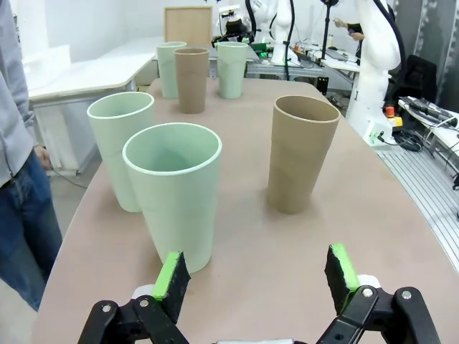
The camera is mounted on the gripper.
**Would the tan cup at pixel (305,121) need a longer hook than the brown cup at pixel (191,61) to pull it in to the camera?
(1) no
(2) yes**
1

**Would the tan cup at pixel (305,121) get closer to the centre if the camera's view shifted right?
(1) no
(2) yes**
2

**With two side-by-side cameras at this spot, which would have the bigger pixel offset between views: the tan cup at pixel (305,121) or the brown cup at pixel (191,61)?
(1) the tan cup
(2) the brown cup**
1

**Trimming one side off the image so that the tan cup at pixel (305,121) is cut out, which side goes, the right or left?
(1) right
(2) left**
1

